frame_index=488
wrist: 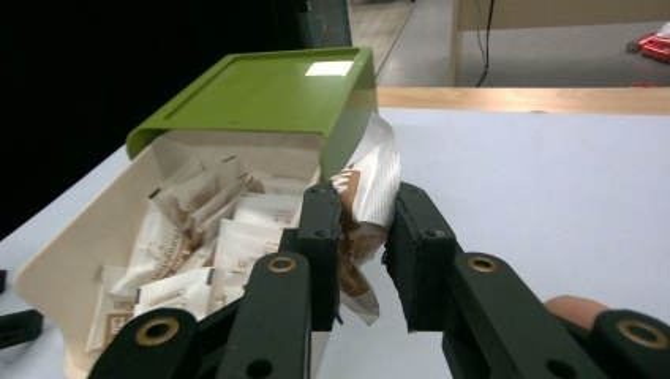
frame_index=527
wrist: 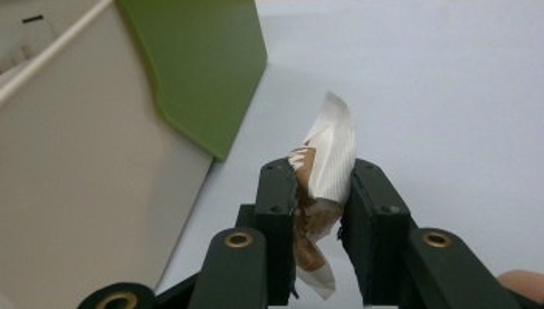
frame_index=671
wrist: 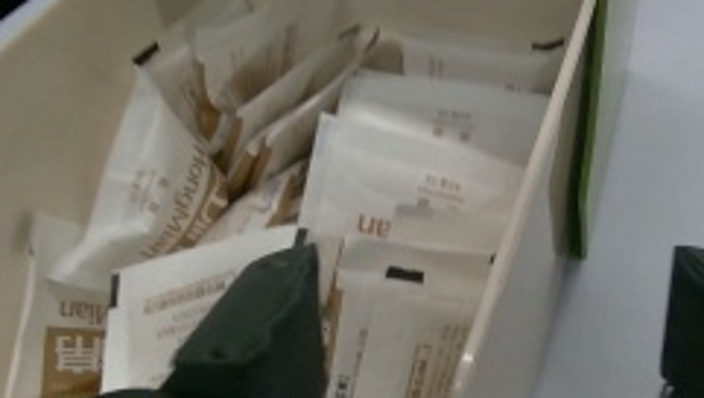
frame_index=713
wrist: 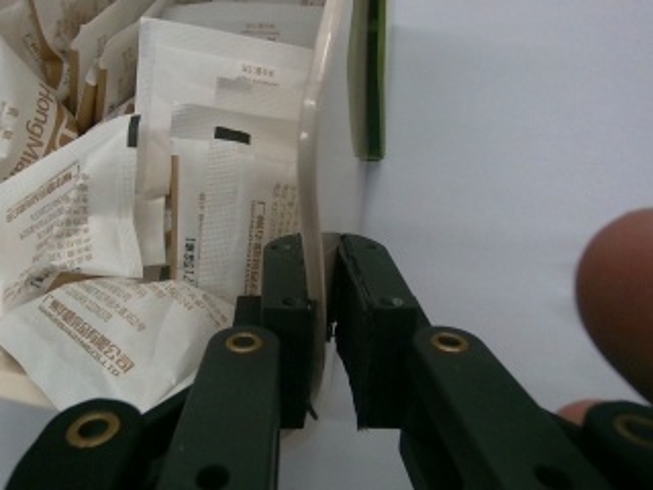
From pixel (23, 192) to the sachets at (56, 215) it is 0.4 inches.
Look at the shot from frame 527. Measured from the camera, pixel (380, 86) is 9.7 inches away.
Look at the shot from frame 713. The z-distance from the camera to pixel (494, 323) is 6.1 inches.
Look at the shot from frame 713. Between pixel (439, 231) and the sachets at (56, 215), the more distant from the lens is pixel (439, 231).
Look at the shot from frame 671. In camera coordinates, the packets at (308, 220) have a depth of 6.5 inches.
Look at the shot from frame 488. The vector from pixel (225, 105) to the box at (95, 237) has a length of 4.6 inches.
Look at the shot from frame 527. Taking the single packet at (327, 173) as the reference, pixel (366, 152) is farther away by 4.4 inches.
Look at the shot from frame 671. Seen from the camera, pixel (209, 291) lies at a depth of 6.3 inches.
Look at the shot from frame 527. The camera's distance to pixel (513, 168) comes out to 6.9 inches.
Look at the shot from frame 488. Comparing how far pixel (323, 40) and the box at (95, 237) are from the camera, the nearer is the box at (95, 237).
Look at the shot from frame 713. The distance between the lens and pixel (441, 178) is 7.7 inches.
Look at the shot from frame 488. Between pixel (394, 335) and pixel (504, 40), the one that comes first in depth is pixel (394, 335).
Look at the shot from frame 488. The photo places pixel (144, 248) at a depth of 8.8 inches.
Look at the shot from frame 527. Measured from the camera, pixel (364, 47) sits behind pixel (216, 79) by 3.1 inches.
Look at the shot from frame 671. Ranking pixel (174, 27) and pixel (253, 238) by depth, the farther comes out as pixel (174, 27).
